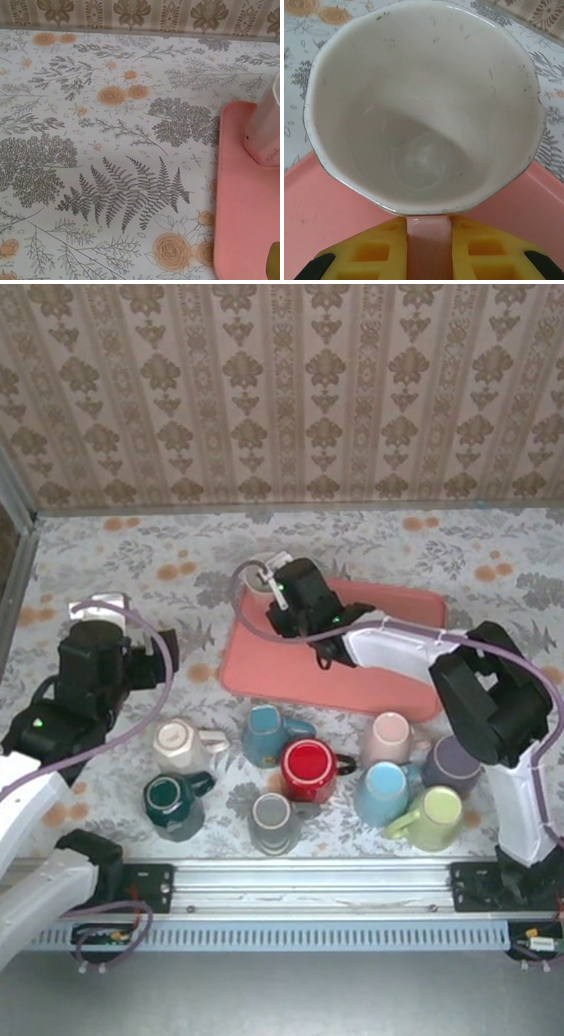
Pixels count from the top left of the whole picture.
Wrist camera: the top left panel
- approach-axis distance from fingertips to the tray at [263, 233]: 179 millimetres
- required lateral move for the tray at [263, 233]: right
